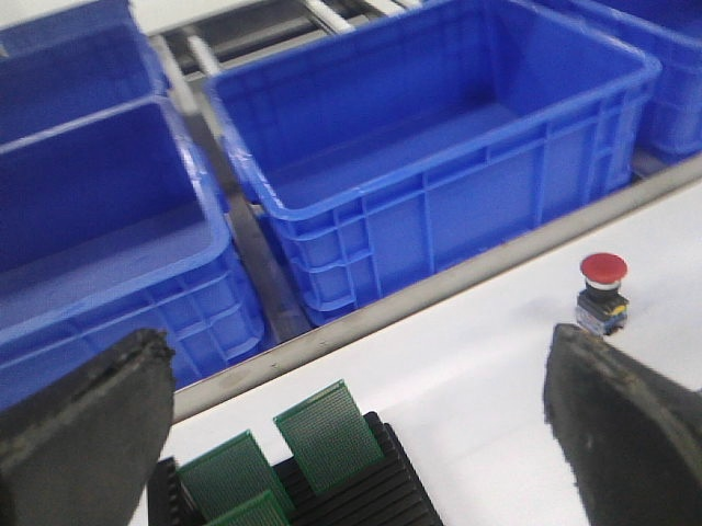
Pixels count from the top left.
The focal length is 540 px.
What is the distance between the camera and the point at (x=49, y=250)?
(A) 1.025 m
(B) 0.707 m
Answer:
B
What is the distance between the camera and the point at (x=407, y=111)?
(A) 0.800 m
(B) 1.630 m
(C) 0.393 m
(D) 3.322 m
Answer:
A
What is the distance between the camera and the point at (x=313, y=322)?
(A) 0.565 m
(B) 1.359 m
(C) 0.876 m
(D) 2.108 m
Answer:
A
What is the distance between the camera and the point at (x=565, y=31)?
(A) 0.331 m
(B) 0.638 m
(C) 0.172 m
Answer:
B
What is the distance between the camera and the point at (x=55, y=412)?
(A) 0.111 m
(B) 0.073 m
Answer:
B
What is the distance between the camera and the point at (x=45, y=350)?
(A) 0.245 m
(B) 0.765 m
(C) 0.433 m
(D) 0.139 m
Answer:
C
